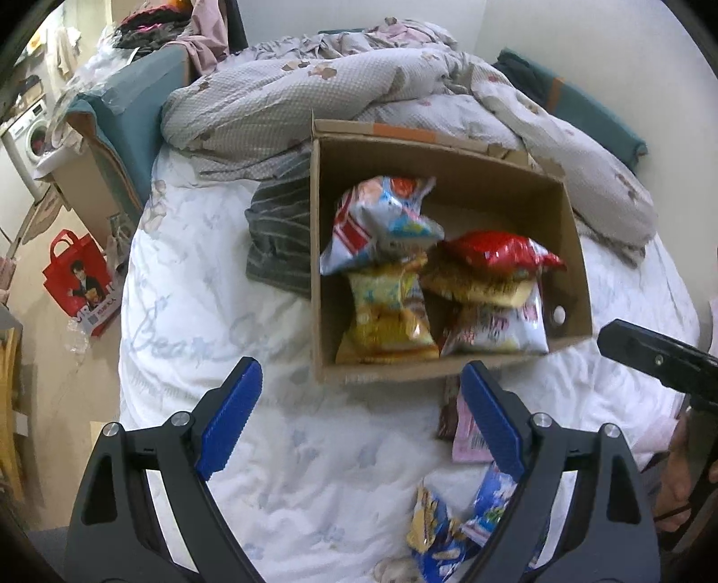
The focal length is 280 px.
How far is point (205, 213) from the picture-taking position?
0.35 meters

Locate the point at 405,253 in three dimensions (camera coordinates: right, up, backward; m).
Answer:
(0.037, 0.028, -0.224)

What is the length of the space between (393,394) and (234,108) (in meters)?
0.46

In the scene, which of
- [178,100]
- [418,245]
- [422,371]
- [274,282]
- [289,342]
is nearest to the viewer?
[422,371]

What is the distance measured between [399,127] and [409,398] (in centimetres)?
36.2

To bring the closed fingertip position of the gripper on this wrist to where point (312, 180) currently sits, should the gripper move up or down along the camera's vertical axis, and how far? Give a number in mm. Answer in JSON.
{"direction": "up", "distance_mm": 113}

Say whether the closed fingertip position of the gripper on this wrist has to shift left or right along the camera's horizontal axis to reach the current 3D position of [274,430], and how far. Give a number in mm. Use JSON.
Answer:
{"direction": "left", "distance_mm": 76}

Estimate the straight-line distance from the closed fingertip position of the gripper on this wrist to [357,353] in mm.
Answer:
116

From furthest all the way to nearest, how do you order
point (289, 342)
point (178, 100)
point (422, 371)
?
1. point (178, 100)
2. point (289, 342)
3. point (422, 371)

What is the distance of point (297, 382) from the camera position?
0.24 metres

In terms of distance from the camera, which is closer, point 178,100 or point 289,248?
point 289,248

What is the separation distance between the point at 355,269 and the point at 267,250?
0.375 feet

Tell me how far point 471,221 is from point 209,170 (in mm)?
409

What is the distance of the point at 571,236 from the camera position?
0.795ft

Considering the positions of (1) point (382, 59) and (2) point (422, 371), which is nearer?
(2) point (422, 371)

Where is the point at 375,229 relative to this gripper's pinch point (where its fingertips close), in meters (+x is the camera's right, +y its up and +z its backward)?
(0.012, 0.079, -0.076)

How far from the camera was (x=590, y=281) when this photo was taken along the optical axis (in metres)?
0.35

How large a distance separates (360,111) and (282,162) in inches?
6.85

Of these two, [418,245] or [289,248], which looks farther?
[289,248]

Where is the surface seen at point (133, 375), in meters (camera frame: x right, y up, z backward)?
(-0.251, -0.096, -0.217)

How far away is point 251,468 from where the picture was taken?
19.5 cm

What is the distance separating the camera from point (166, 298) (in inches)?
10.64

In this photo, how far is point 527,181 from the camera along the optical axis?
0.25 m

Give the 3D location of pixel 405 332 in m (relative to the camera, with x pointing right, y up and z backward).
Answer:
(0.037, -0.037, -0.220)

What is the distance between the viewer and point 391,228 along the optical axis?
0.20 meters

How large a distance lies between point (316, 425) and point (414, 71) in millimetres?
564

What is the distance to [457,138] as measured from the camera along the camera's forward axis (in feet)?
1.24
